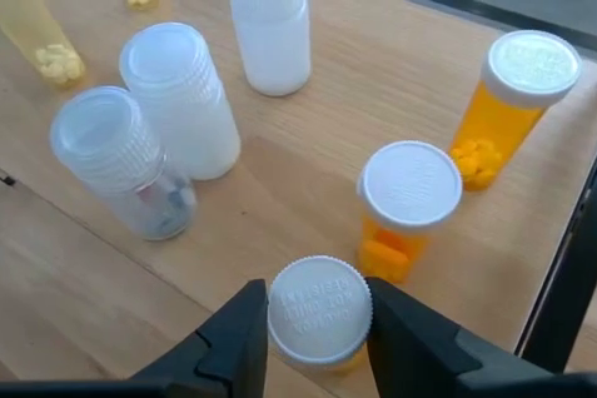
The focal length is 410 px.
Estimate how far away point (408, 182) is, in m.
0.111
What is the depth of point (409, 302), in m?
0.089
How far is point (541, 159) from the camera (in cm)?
17.6
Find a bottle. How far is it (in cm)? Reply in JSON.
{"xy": [104, 142], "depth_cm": 13.0}
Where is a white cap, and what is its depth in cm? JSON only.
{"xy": [321, 304], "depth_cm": 9.6}
